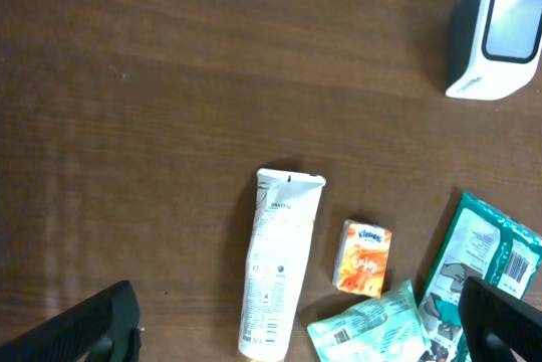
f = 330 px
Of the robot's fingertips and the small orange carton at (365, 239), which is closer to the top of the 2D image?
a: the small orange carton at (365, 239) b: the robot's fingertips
a
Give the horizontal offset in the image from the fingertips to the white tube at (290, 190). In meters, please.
Left by 0.01 metres.
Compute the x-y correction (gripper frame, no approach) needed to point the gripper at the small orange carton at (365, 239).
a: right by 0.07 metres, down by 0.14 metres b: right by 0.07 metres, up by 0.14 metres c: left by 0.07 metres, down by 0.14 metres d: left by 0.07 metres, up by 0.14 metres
a
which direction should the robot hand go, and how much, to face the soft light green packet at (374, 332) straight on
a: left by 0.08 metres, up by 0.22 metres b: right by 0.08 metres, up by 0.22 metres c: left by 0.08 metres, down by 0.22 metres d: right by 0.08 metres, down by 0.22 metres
d
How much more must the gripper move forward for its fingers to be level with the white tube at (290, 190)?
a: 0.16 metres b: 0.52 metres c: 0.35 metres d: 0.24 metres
d
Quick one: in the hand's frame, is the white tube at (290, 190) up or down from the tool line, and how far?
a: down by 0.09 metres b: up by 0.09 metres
a
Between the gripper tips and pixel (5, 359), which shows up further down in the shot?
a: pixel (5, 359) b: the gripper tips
a
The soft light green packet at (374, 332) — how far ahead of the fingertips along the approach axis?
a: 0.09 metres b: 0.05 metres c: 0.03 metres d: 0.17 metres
d
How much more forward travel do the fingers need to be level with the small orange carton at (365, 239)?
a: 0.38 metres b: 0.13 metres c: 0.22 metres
c
